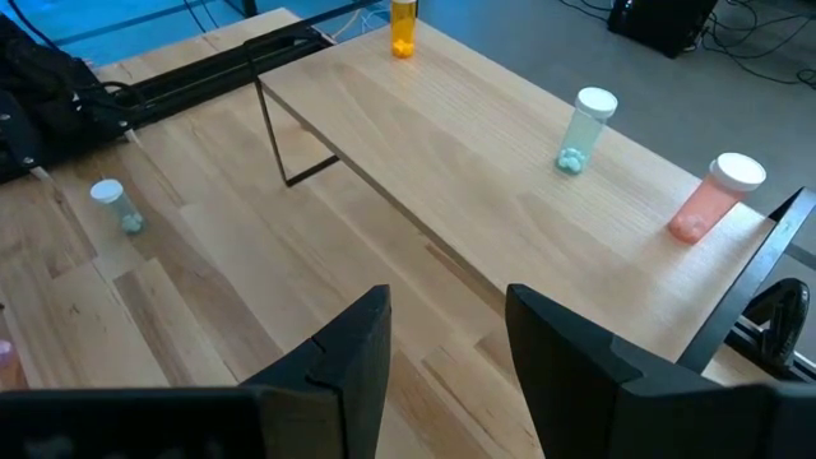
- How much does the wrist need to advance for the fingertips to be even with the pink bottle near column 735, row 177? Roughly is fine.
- around 14 cm
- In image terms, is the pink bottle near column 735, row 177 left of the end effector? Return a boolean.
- false
